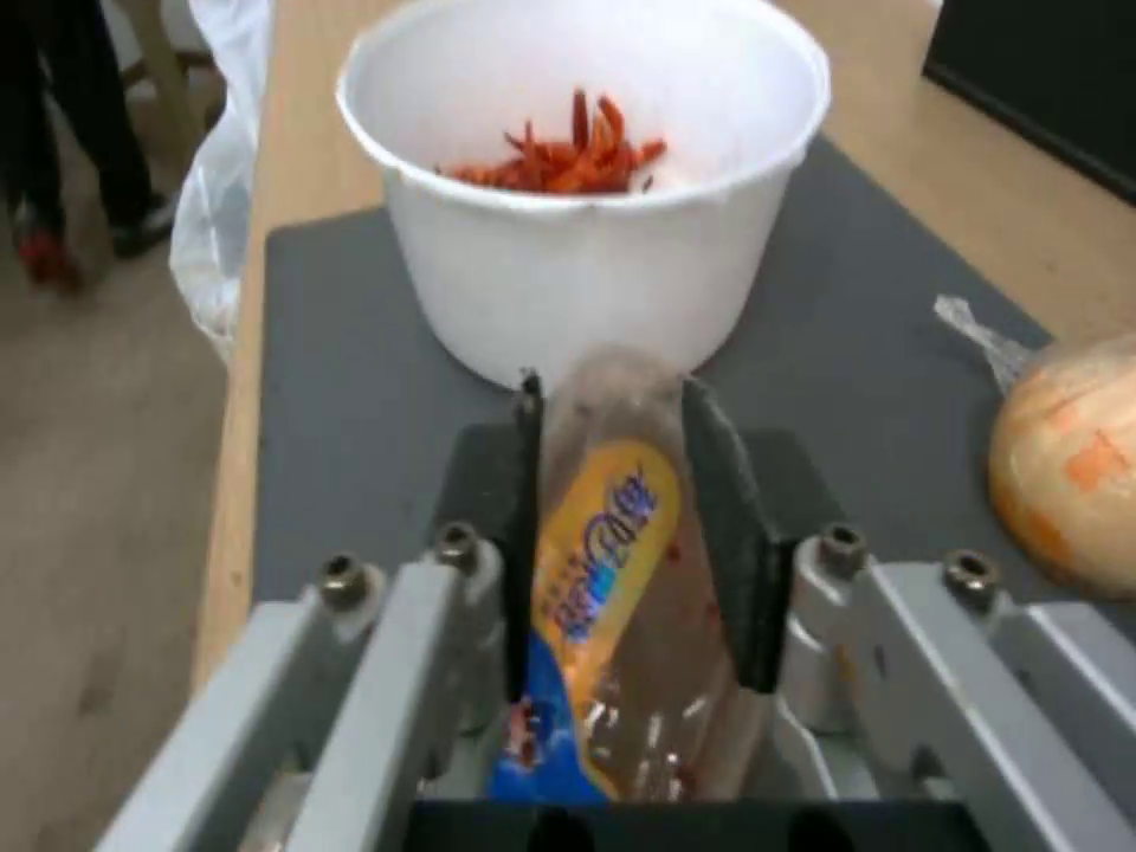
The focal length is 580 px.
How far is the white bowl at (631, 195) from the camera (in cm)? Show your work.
True span ≈ 17.2 cm
Edges: (385, 195), (783, 195)
Span in pixels = 783 - 385 = 398 px
Distance from the camera = focal length × true span / span in pixels = 580 × 17.2 / 398 = 25.1 cm
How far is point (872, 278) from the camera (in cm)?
32.5
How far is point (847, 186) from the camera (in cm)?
38.1
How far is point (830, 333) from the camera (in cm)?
30.1
